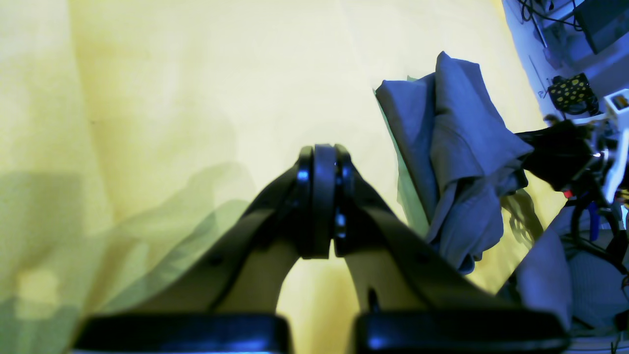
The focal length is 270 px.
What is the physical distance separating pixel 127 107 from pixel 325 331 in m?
0.184

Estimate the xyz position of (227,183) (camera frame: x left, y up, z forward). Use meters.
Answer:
(0.058, -0.002, 0.169)

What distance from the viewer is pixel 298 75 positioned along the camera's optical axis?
22.5 cm

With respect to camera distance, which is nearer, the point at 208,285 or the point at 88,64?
the point at 208,285

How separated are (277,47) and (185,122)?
104 mm

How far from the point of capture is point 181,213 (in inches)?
5.90

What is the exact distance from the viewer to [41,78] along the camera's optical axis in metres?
0.126

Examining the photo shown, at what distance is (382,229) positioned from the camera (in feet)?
0.245

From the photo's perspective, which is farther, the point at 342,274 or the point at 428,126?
the point at 428,126

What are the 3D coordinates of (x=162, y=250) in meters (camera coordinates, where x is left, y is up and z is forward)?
(0.083, -0.038, 0.140)

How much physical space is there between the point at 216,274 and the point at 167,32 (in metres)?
0.175

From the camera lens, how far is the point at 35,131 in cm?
12.1

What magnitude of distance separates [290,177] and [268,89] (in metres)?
0.125

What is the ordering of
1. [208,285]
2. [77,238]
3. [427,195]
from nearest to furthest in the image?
1. [208,285]
2. [77,238]
3. [427,195]

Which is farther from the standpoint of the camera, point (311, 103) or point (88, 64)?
point (311, 103)

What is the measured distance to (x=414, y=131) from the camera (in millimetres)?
282

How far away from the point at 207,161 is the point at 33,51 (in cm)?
9.5

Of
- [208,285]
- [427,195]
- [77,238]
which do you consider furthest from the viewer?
[427,195]

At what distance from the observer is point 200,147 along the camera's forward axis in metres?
0.164

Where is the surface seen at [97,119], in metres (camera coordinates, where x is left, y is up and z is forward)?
(0.115, 0.031, 0.137)

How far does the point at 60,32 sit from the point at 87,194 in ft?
0.284

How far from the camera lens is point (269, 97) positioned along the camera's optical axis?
0.202m

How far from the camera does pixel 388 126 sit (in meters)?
0.277
